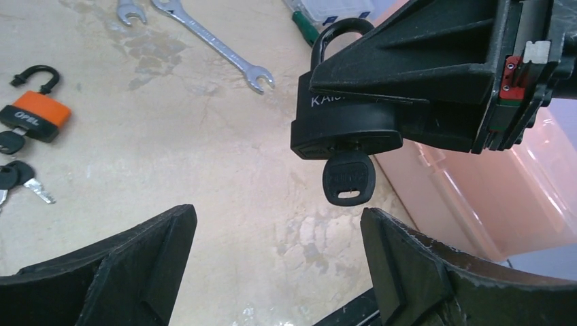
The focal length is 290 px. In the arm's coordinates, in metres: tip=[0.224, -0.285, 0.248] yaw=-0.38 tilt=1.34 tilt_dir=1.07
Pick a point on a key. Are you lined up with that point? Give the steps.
Key: at (26, 173)
Going straight down, the gripper lands at: (189, 267)
Offset right in the image: about -0.173 m
Offset up in the image: about 0.076 m
Image right, in the arm's axes = (cos(yaw), sin(yaw)) = (cos(-0.38), sin(-0.38)) = (0.929, -0.371)
Image up, in the arm's axes = (-sin(yaw), cos(yaw)) = (0.371, 0.929)
Move = offset right * image right + offset up * image up = -0.173 * (0.929, -0.371) + 0.076 * (0.371, 0.929) = (-0.133, 0.135) m
Goal = tip + move = (0.224, -0.285) + (-0.133, 0.135) = (0.091, -0.150) m
Length of the move = sqrt((-0.133)^2 + 0.135^2) = 0.190 m
Lined up (within 0.02 m)? 0.190 >= 0.02, so no
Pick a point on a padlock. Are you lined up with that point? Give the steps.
Padlock: at (37, 115)
Going straight down, the gripper lands at: (189, 267)
Offset right in the image: about -0.177 m
Offset up in the image: about 0.132 m
Image right, in the arm's axes = (cos(yaw), sin(yaw)) = (cos(-0.38), sin(-0.38)) = (0.929, -0.371)
Image up, in the arm's axes = (-sin(yaw), cos(yaw)) = (0.371, 0.929)
Move = offset right * image right + offset up * image up = -0.177 * (0.929, -0.371) + 0.132 * (0.371, 0.929) = (-0.115, 0.188) m
Goal = tip + move = (0.224, -0.285) + (-0.115, 0.188) = (0.109, -0.097) m
Length of the move = sqrt((-0.115)^2 + 0.188^2) = 0.220 m
Lined up (within 0.02 m)? 0.220 >= 0.02, so no
